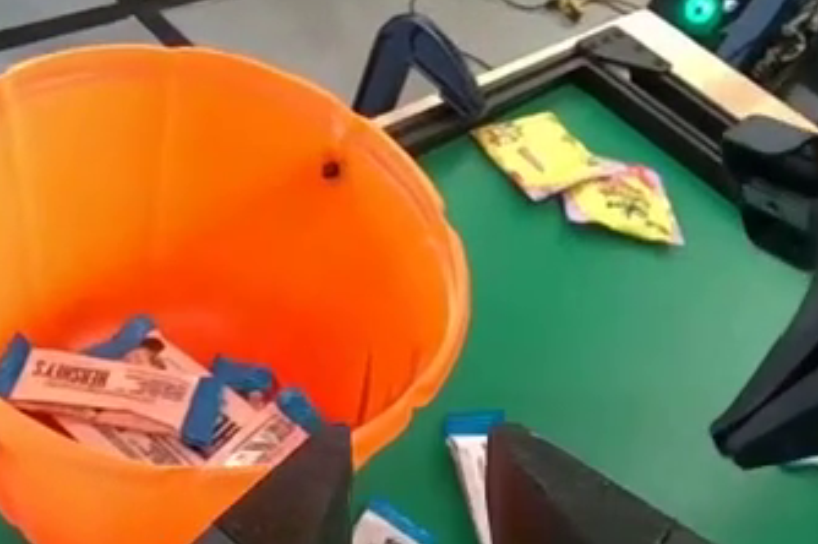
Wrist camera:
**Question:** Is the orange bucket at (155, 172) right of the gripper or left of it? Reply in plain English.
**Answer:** The lateral correction needed for the orange bucket at (155, 172) is to the left.

